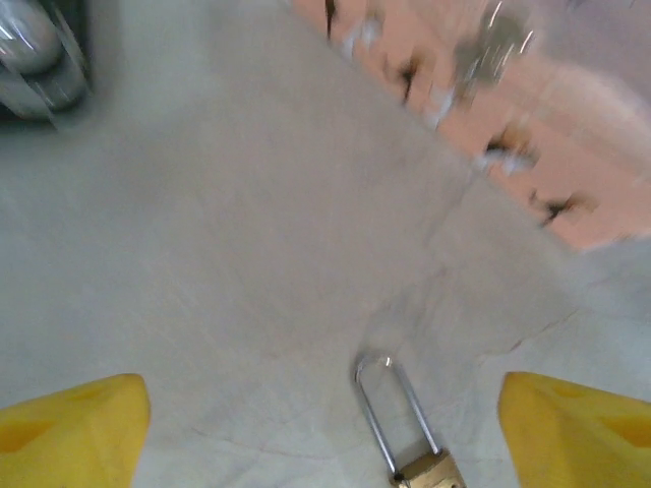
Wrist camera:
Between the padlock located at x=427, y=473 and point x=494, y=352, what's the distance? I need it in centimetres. 6.8 cm
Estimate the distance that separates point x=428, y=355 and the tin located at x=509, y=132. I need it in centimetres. 11.5 cm
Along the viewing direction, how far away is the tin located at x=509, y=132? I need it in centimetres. 19.2 cm
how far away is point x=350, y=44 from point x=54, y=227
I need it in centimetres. 17.2 cm
